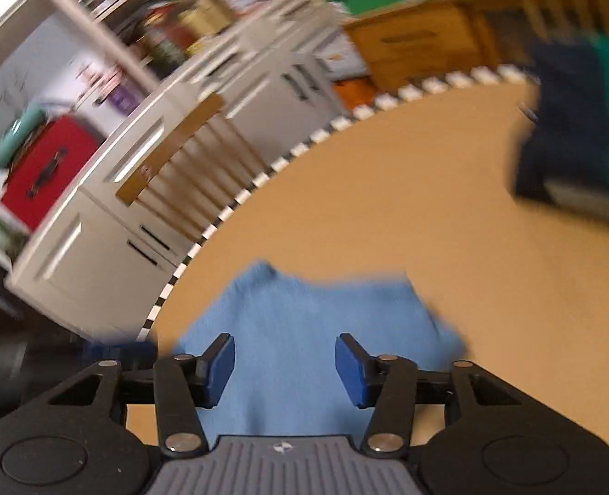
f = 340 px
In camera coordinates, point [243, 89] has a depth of 112 cm.
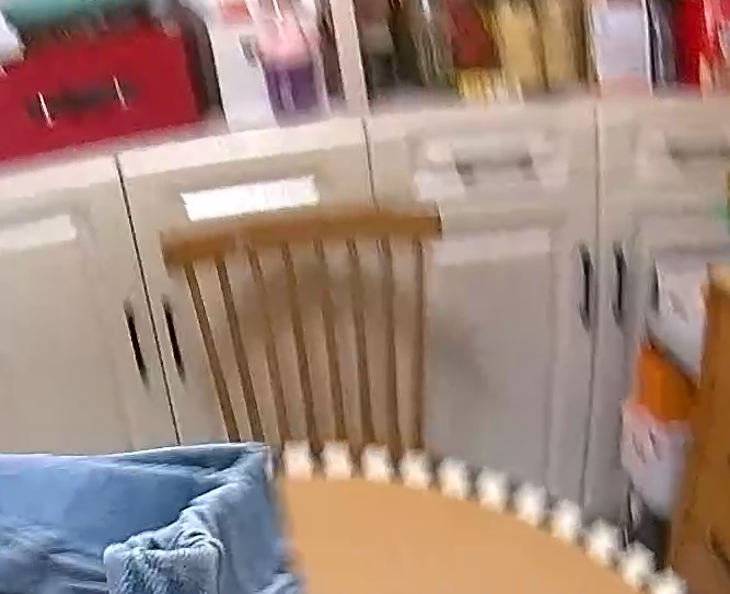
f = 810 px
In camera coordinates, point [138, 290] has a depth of 141 cm.
